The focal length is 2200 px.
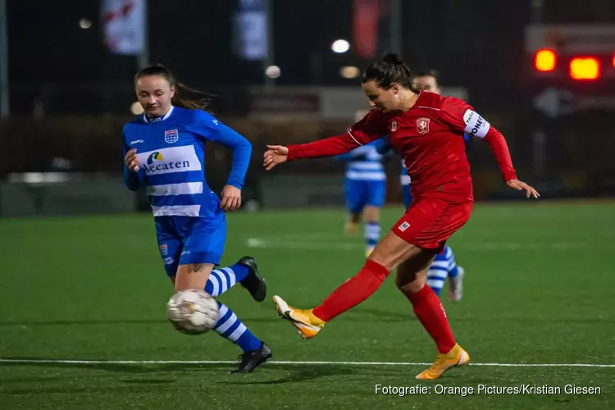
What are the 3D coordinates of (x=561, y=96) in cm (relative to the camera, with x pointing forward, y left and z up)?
(7162, -825, 353)

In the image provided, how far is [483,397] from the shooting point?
1201 centimetres

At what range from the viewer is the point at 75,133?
225 ft

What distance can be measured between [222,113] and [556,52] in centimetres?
2780

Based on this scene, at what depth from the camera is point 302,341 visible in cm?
1633

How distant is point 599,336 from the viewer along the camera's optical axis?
1625cm

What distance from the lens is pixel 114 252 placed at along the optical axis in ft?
108

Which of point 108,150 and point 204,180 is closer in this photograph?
point 204,180

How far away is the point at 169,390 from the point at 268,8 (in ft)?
199

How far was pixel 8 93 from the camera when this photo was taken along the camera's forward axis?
7262 cm

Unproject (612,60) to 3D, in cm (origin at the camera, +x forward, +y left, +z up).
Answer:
(4494, -623, 295)

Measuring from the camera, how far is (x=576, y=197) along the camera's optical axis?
6222cm

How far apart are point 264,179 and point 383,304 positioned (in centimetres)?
3563

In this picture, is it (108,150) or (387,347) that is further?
(108,150)

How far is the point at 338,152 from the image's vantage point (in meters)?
13.1

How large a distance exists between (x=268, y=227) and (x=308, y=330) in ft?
99.3

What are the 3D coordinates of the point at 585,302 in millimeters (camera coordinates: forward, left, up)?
(20406, -2578, -907)

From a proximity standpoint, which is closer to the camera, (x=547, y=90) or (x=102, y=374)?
(x=102, y=374)

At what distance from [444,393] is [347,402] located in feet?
2.39

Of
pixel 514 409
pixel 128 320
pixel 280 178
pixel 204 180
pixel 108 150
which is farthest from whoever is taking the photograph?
pixel 108 150

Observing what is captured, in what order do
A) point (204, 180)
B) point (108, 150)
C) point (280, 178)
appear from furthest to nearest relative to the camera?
point (108, 150), point (280, 178), point (204, 180)

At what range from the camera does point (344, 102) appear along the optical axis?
72875 millimetres

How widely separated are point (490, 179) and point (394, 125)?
50332mm
